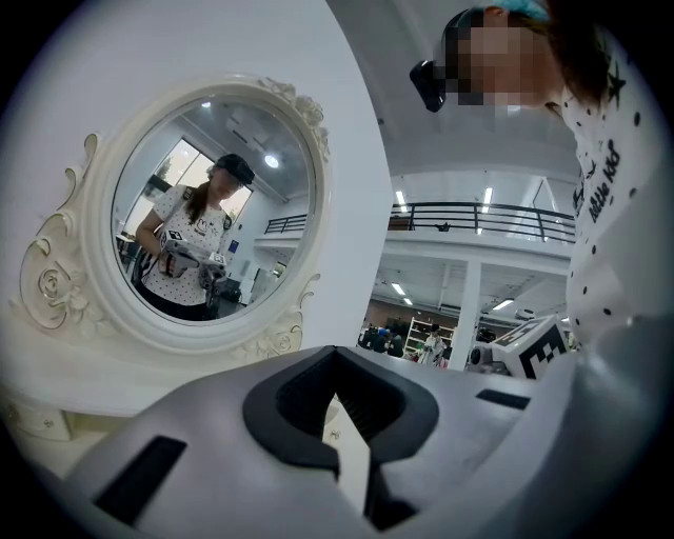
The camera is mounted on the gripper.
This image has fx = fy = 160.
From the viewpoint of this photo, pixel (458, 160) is 2.83 m away.
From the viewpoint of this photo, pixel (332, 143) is 0.45 m away.
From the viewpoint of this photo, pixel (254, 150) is 0.31 m away.
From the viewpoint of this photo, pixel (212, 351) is 0.25 m away.
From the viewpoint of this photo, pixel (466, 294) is 2.03 m away.
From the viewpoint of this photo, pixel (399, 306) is 5.79 m away.
